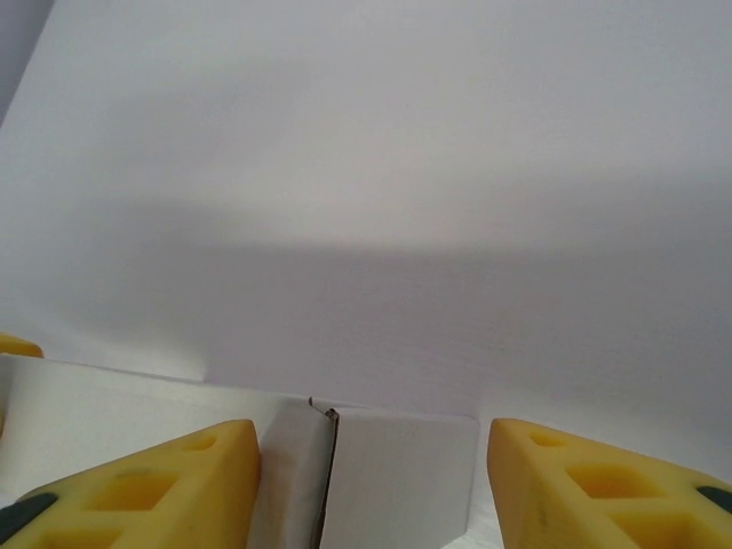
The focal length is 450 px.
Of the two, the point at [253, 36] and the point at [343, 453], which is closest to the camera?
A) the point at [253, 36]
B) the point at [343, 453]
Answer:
B) the point at [343, 453]
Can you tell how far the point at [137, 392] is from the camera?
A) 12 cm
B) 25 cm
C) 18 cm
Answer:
A) 12 cm
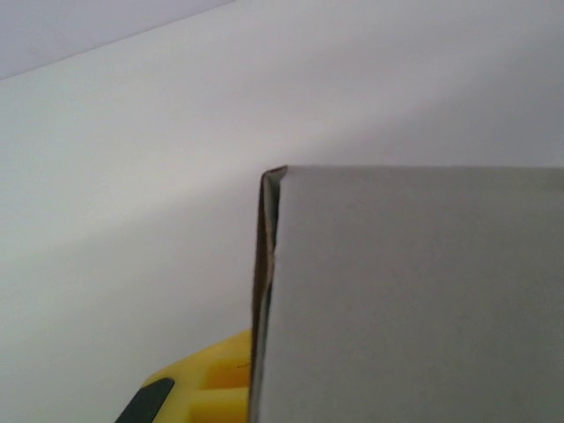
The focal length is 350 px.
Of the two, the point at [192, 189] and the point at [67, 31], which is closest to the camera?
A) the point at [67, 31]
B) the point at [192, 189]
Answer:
B) the point at [192, 189]
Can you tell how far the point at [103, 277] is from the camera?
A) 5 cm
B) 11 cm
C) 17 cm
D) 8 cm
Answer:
C) 17 cm
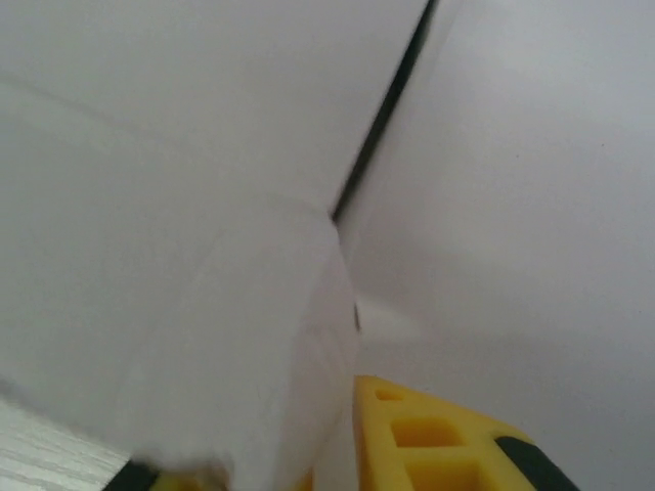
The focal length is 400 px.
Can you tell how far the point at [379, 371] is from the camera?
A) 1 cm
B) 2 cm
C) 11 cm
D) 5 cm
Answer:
C) 11 cm
